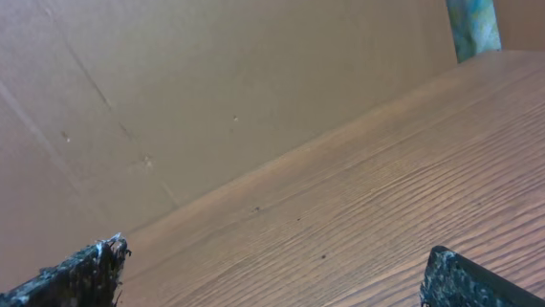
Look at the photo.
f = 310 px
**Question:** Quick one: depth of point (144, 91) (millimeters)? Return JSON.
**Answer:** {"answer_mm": 568}

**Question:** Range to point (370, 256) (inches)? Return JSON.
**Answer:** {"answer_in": 12.7}

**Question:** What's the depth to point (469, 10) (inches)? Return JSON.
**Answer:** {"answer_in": 24.1}

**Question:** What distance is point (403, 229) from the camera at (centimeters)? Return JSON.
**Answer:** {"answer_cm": 33.4}

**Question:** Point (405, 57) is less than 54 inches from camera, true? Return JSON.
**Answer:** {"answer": true}

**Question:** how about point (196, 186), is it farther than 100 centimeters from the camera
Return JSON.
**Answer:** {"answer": false}

